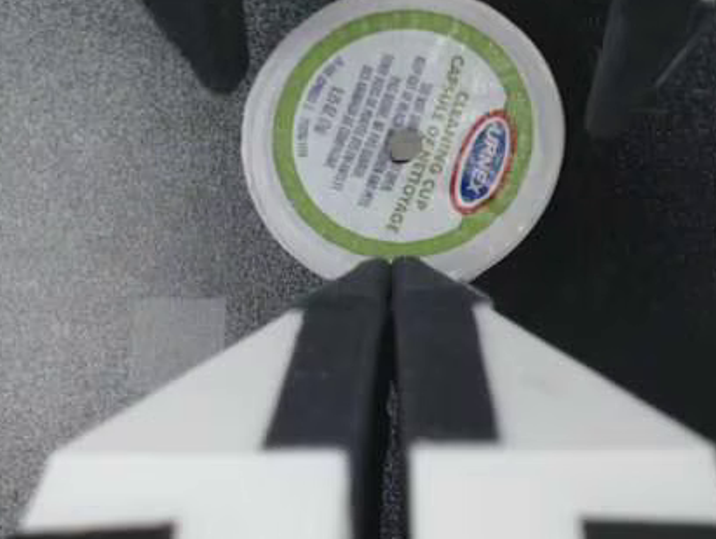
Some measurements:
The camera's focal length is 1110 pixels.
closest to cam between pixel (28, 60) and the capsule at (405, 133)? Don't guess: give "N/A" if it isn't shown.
capsule at (405, 133)

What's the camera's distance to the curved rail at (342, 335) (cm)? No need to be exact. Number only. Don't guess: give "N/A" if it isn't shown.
N/A

